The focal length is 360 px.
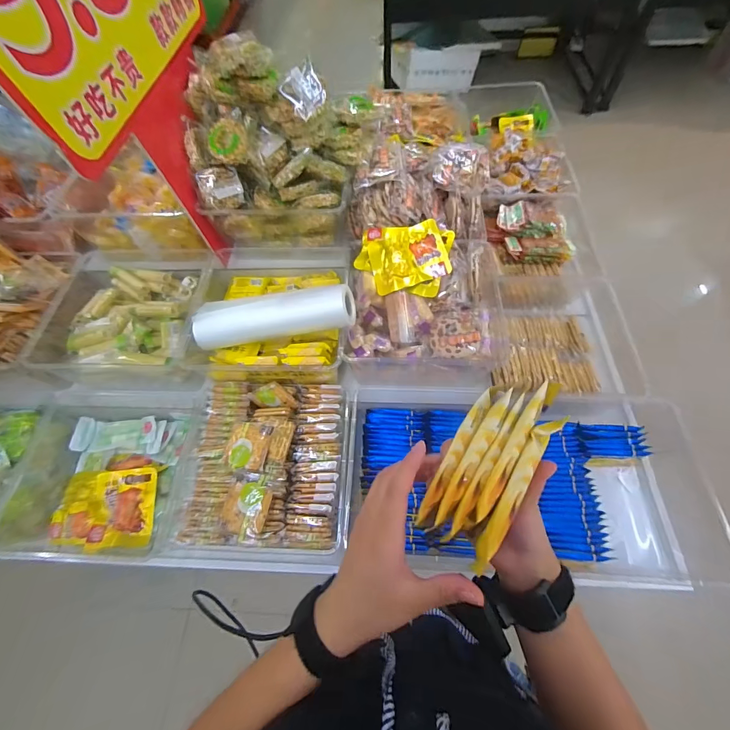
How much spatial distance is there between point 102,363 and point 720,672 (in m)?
2.065

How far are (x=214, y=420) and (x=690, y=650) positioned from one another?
1.798 meters

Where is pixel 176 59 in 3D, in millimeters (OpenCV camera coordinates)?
(-336, -544, 633)

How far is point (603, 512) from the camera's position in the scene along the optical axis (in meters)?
0.635

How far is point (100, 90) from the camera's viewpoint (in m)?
0.487

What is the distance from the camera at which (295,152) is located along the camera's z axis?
0.685m

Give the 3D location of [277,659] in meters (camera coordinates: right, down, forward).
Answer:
(-0.067, 0.227, 0.274)

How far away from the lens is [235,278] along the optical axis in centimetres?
78.1

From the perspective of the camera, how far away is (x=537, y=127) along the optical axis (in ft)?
3.766

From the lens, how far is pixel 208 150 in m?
0.670

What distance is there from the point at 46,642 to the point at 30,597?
0.159 meters

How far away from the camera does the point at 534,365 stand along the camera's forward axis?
707mm

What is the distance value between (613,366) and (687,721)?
1.364 m

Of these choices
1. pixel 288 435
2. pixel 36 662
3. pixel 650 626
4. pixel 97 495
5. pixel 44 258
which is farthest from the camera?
pixel 650 626

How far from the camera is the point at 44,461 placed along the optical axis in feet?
2.321

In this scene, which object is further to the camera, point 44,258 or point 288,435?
point 44,258

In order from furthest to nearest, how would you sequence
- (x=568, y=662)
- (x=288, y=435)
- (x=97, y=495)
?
(x=97, y=495), (x=288, y=435), (x=568, y=662)

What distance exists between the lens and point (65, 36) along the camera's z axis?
44.1 centimetres

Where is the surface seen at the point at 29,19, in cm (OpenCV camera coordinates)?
(-37.8, -39.0, 40.1)

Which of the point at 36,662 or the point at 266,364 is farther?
the point at 36,662

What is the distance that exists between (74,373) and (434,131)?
3.470ft

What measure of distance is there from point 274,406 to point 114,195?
0.615 meters

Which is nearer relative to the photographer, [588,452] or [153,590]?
[588,452]
